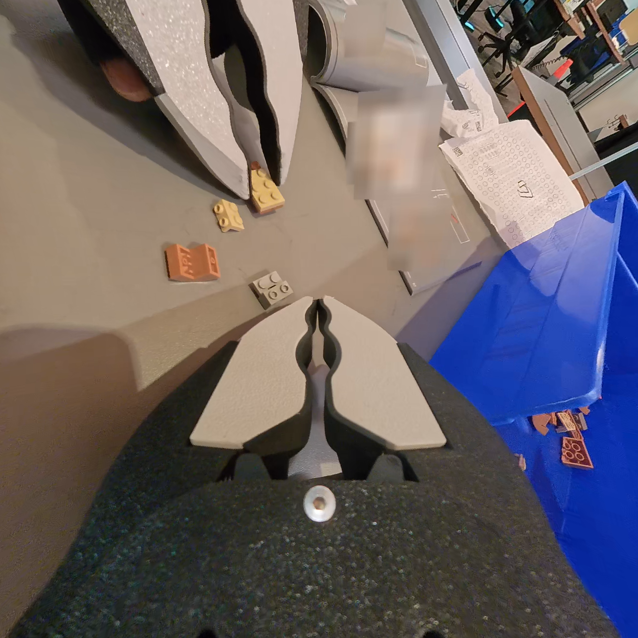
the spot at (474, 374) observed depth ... 138 mm
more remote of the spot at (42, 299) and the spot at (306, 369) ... the spot at (306, 369)
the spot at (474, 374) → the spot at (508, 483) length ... 91 mm
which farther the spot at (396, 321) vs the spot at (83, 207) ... the spot at (396, 321)
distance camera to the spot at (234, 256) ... 147 mm
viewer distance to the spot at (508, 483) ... 57 mm
